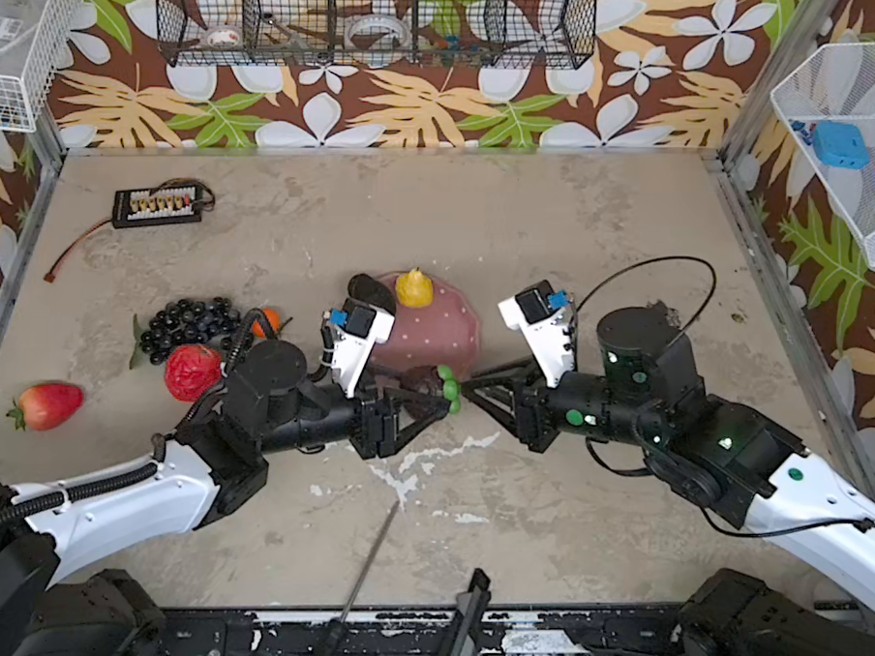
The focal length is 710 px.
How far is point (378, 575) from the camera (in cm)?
81.0
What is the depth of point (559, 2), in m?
0.996
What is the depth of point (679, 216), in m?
1.149
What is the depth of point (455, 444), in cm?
90.6
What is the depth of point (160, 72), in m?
1.131
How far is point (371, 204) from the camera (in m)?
1.161
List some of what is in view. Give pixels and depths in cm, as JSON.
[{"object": "blue object in basket", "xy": [840, 145], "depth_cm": 87.5}, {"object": "black mounting rail", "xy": [514, 651], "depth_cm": 76.5}]
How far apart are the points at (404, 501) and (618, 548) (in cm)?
25.5
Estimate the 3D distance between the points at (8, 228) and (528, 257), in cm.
81.7
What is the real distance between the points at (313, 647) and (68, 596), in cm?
30.8
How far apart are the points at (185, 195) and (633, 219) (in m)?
0.723
